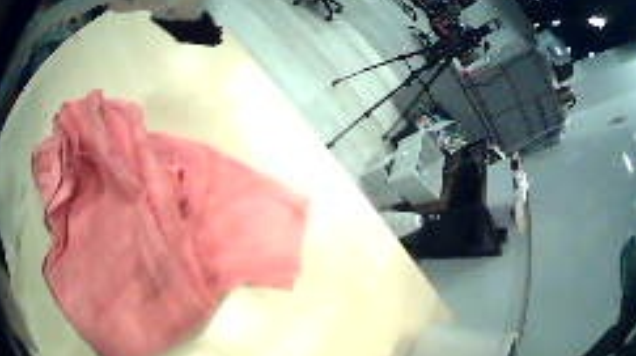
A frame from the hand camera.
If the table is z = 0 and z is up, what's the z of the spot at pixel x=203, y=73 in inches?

0.0 in

